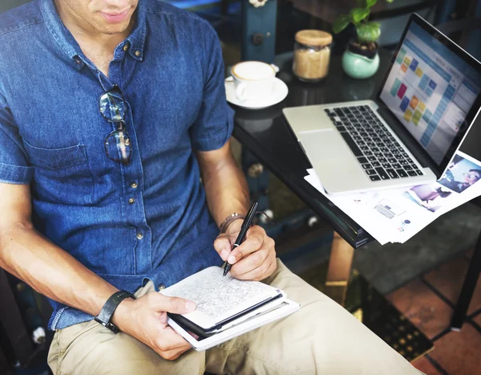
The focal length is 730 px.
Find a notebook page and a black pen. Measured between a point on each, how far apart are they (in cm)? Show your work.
Notebook page: pixel (218, 295), depth: about 127.7 cm
Black pen: pixel (243, 232), depth: about 135.7 cm
Gap in the image plane: about 11.3 cm
Depth gap = 135.7 - 127.7 = 8.0 cm
Distance = sqrt(gap in the image plane^2 + depth gap^2) = sqrt(11.3^2 + 8.0^2) = 13.8 cm
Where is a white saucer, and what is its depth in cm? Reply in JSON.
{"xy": [257, 102], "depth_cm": 162.1}
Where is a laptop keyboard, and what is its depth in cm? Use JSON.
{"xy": [373, 144], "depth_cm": 148.6}
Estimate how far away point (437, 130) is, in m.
1.41
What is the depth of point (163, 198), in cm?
144.5
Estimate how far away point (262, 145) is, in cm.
151.8
